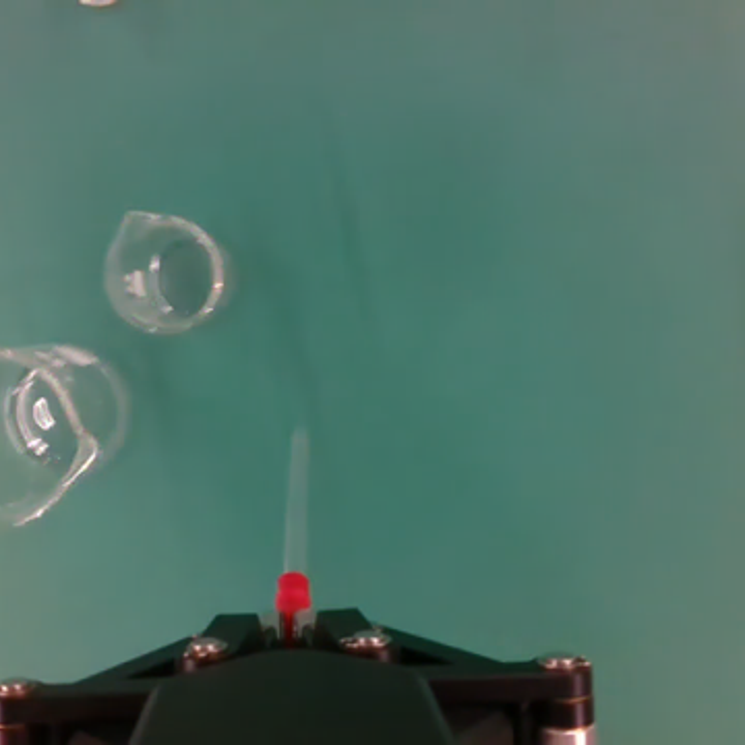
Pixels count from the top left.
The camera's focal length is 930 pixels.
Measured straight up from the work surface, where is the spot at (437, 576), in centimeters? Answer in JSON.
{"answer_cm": 0.0}
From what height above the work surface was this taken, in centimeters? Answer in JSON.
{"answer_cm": 54.0}
